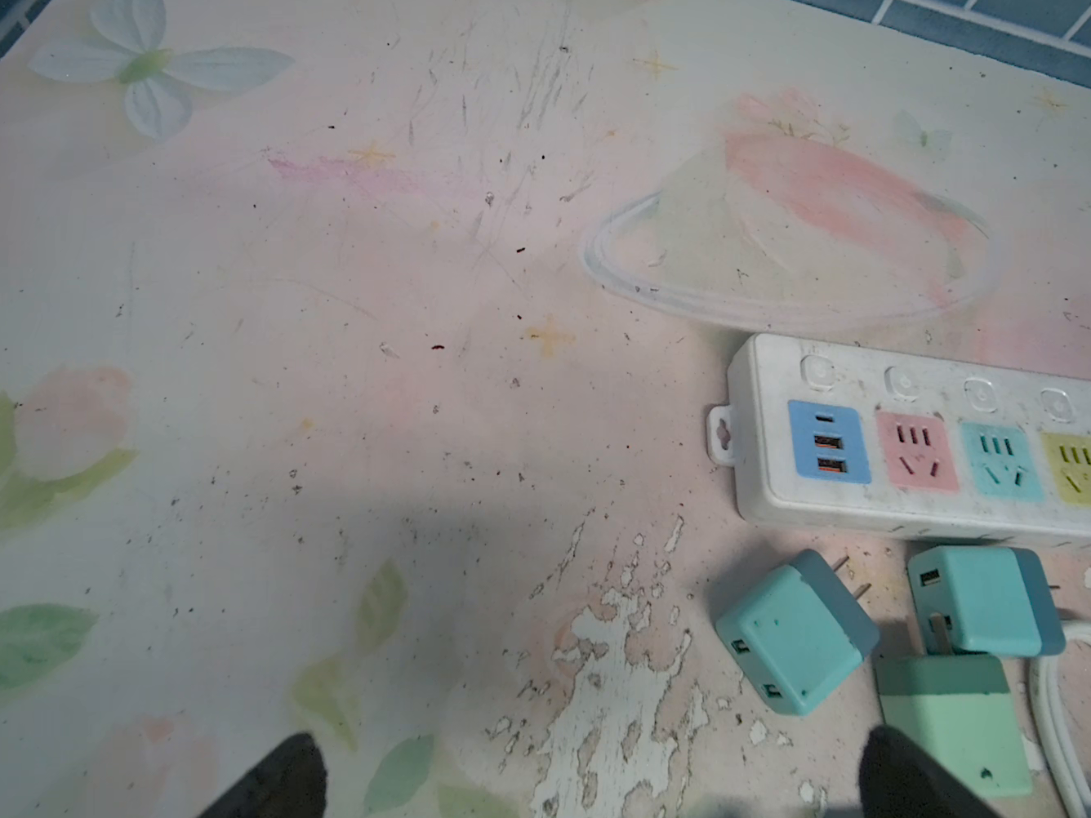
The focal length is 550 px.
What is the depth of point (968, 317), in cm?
33.1
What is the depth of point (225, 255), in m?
0.262
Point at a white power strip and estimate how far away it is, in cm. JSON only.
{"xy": [911, 446], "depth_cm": 24.4}
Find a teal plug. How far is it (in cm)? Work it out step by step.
Position in the image: (797, 633)
Endpoints: (746, 677), (850, 593)
Span in pixels = sqrt((850 - 746)^2 + (677 - 593)^2) = 134 px
Actual span: about 5.0 cm
Depth = focal length * actual span / span in pixels = 550 * 5.0 / 134 = 20.5 cm
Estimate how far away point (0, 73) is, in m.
0.281
